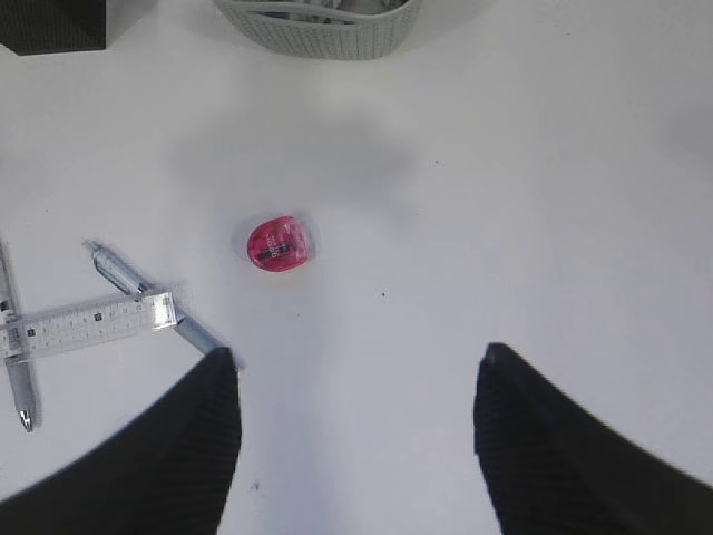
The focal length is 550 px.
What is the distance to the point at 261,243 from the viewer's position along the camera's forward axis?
1.285 feet

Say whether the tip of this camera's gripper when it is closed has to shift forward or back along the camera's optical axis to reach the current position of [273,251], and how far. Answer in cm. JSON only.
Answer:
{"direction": "forward", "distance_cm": 27.1}

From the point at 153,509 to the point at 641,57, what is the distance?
44.8 centimetres

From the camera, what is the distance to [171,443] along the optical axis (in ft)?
0.27

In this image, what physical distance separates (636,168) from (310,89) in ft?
0.82

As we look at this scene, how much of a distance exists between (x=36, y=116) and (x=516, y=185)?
1.223 ft

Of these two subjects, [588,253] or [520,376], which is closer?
[520,376]

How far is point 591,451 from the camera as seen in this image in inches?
3.04

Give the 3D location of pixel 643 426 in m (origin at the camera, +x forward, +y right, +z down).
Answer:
(0.384, 0.198, 0.126)

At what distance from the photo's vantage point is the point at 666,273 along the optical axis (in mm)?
394

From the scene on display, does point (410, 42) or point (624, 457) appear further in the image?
point (410, 42)

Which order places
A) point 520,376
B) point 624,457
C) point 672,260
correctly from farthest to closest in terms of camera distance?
point 672,260 → point 520,376 → point 624,457

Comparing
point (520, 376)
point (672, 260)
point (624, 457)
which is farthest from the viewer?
point (672, 260)

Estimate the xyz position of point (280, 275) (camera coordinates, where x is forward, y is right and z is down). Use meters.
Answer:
(0.408, -0.059, 0.022)

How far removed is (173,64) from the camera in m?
0.43

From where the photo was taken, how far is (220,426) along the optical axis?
10.4cm

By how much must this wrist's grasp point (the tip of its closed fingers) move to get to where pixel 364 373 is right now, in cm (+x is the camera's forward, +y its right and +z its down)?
(27.6, 0.6, 6.8)

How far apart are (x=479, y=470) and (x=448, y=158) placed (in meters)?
0.23

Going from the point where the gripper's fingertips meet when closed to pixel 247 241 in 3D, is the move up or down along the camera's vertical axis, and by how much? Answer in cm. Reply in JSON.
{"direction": "up", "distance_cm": 2.9}

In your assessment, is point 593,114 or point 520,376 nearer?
point 520,376

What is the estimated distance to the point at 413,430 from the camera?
0.39m

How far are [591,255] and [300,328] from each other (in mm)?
218

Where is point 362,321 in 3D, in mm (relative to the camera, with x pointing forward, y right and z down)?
(401, 3, 56)

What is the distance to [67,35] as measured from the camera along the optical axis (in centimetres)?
41.1

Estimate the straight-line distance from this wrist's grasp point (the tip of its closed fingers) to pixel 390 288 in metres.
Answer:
0.28

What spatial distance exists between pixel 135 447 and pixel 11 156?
0.43 metres

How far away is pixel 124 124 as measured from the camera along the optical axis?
1.395 feet
